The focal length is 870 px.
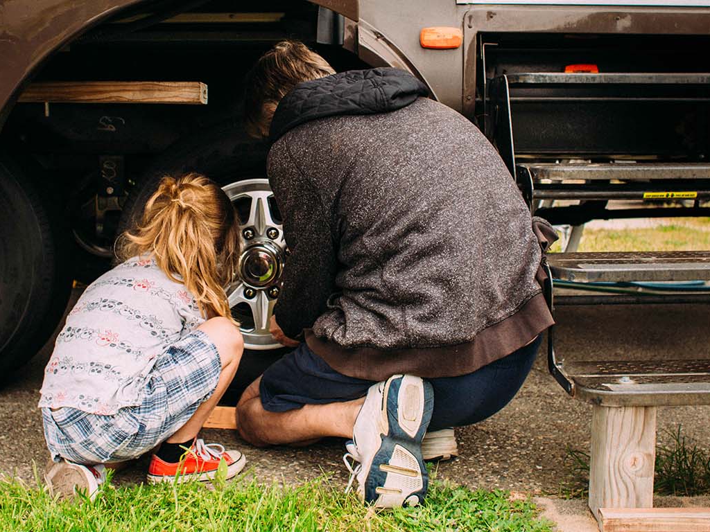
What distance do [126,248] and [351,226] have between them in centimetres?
71

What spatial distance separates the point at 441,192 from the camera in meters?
2.12

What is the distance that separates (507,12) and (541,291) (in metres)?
1.08

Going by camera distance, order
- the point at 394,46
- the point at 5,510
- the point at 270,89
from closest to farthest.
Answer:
the point at 5,510
the point at 270,89
the point at 394,46

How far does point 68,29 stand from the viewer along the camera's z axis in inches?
88.2

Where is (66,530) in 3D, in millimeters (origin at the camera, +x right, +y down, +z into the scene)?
(-633, 583, 1905)

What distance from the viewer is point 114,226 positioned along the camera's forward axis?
3451 millimetres

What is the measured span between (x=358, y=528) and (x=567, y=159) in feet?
5.83

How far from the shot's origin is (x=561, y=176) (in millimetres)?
2436

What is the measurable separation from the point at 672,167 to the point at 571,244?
2.27 m

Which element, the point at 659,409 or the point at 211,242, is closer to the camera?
the point at 211,242

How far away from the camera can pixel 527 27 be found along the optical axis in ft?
9.32

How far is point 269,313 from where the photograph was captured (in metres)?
3.04

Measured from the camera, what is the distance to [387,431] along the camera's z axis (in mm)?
2159

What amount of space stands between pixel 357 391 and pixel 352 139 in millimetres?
659

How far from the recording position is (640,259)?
2.34 metres

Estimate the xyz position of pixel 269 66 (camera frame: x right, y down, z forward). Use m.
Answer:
(-0.23, -0.55, 2.39)

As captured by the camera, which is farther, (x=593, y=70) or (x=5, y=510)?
(x=593, y=70)

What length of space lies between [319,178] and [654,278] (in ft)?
2.81

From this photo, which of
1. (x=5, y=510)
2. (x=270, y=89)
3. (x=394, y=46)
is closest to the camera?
(x=5, y=510)

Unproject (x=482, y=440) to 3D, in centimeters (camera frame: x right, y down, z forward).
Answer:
(40, 54, 272)

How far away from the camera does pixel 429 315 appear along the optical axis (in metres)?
2.10

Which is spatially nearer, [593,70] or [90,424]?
[90,424]
